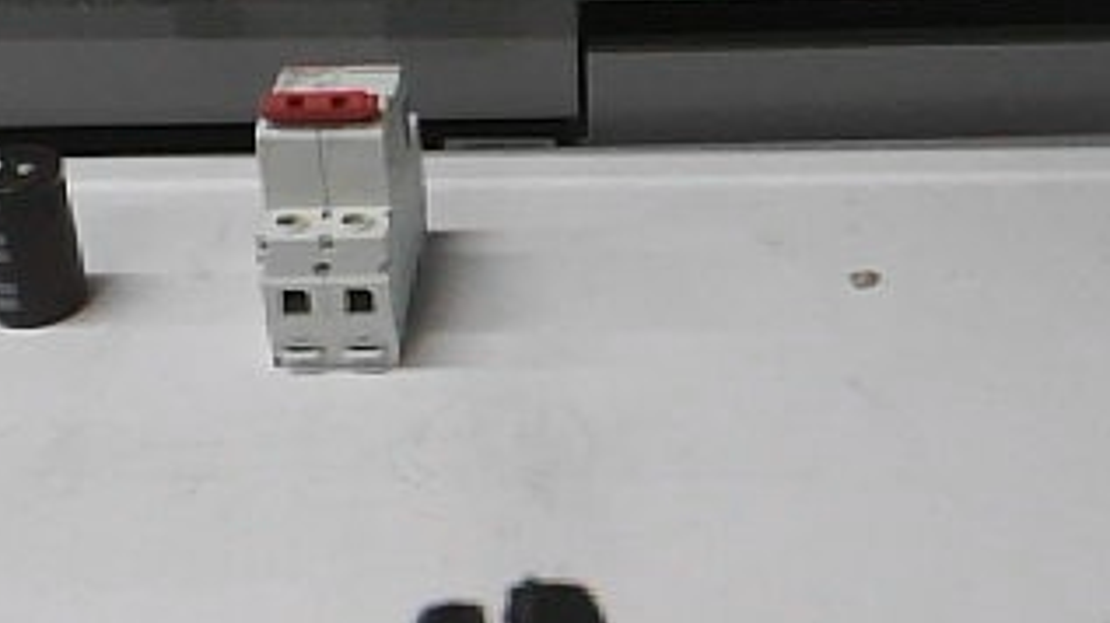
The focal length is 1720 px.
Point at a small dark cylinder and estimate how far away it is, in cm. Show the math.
Location: (8, 190)
Opposite edges: (1, 147), (45, 324)
Span in the image = √((45 - 1)² + (324 - 147)²) = 182 px
True span ≈ 5.2 cm
Depth = focal length × true span / span in the image = 1720 × 5.2 / 182 = 49.1 cm
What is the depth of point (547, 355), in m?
0.473
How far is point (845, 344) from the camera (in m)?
0.468
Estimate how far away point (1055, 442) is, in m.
0.425
